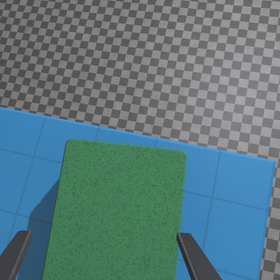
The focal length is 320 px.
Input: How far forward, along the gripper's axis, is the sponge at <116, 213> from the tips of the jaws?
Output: Roughly 28 mm.
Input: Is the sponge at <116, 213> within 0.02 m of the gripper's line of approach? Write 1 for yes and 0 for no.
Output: 1
